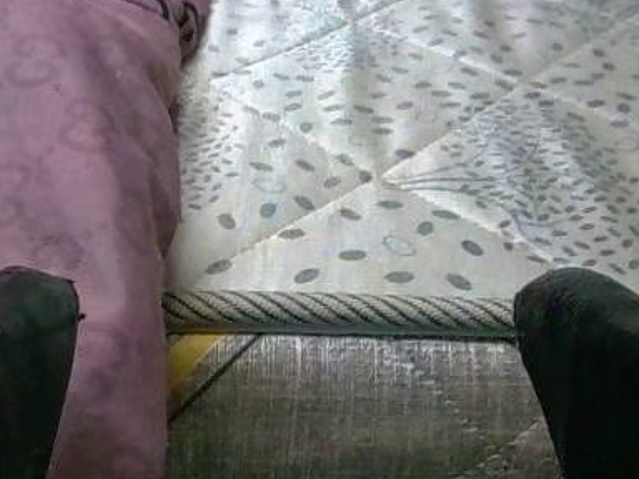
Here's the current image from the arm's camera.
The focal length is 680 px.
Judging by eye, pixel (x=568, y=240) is 9.2 inches from the camera.
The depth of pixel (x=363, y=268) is 8.5 inches.
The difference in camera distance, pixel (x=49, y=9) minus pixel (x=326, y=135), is -4.1 inches.
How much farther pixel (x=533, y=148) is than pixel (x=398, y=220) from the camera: 1.6 inches.
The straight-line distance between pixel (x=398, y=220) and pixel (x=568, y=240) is 2.2 inches.
